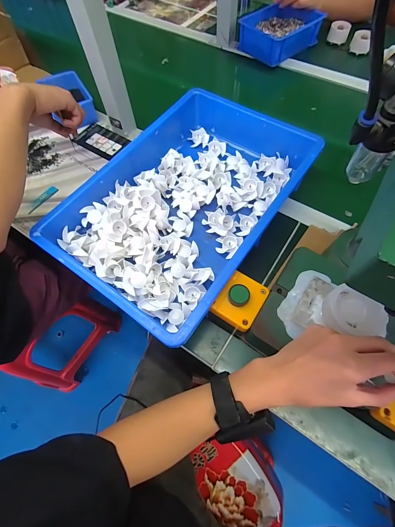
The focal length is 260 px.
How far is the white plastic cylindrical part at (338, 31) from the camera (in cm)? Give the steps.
Endpoints: (342, 20), (334, 45)
Actual size ≈ 7.2 cm
Apparent size = √((342 − 334)² + (45 − 20)²) = 26 px
Distance from the camera = focal length × actual size / apparent size = 260 × 7.2 / 26 = 72.0 cm
